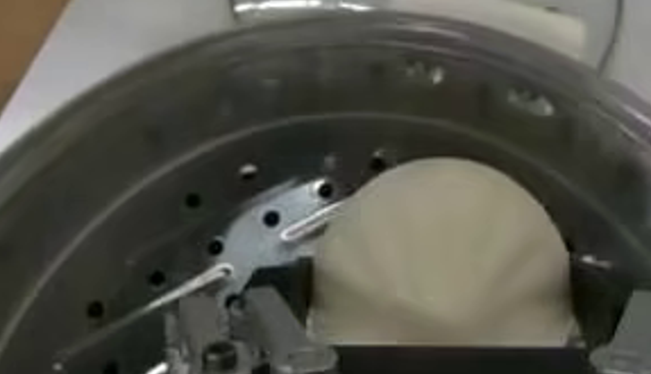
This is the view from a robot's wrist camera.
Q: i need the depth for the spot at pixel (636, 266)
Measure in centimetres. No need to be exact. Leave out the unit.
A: 29
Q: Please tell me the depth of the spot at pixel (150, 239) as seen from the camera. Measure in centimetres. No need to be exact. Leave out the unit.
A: 31
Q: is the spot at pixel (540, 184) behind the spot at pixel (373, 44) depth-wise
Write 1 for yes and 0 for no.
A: 1
